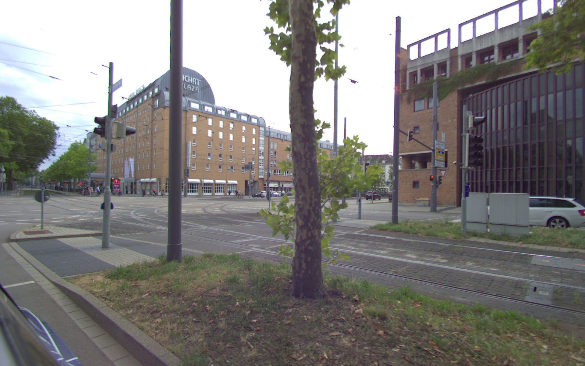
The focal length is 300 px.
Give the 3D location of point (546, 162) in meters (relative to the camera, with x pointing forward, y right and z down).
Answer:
(25.23, 21.43, -1.56)

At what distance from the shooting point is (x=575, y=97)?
2701 cm

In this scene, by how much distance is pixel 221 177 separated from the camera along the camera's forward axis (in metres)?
78.0

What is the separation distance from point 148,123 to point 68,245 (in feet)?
242

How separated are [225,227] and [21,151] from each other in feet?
247

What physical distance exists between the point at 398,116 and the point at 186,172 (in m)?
45.6

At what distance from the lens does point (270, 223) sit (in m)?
14.6

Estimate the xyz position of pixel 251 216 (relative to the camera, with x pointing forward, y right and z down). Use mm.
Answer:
(18324, -2211, 2023)

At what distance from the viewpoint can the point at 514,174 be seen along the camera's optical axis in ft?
100.0

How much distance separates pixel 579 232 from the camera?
10.8 m

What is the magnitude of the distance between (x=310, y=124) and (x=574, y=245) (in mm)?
10217

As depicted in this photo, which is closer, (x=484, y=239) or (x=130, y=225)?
(x=484, y=239)

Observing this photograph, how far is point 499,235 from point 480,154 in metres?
2.88

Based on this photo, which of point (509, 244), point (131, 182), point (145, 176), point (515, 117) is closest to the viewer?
point (509, 244)

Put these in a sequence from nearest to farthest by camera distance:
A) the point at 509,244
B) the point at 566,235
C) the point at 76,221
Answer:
1. the point at 509,244
2. the point at 566,235
3. the point at 76,221

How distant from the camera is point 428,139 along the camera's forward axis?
119 feet

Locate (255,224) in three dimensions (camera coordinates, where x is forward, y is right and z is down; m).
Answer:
(14.28, -1.52, 1.93)

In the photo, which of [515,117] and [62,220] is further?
[515,117]

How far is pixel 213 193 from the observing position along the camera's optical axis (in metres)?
76.1

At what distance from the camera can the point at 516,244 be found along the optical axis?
30.2ft

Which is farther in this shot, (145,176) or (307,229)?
(145,176)

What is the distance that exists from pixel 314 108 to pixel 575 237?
11300mm

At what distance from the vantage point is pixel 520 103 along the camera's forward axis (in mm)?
27091
